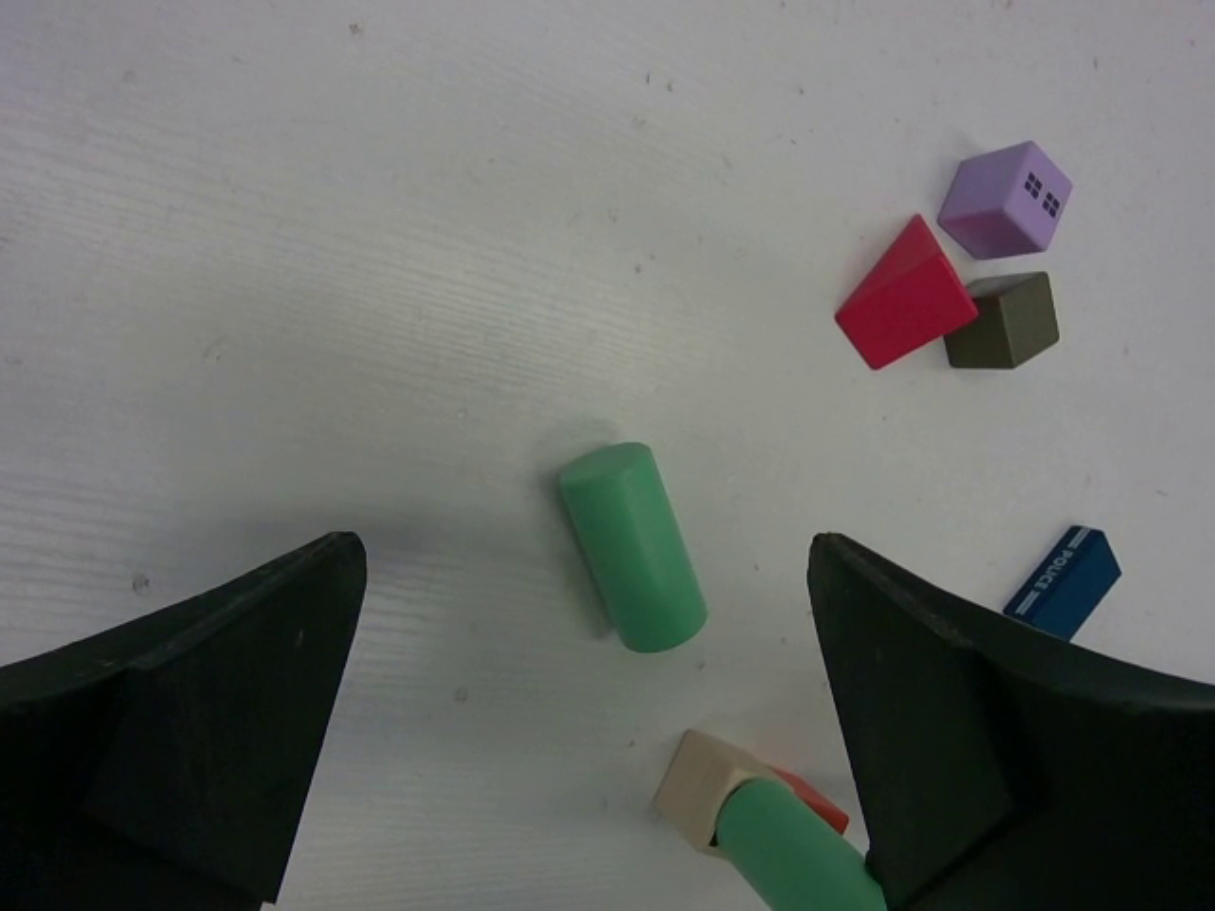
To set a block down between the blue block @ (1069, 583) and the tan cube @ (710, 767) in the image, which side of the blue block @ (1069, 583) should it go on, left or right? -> Left.
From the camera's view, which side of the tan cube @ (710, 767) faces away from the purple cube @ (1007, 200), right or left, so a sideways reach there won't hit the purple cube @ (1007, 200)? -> Left.
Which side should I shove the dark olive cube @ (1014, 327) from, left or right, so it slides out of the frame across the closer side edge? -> Left.
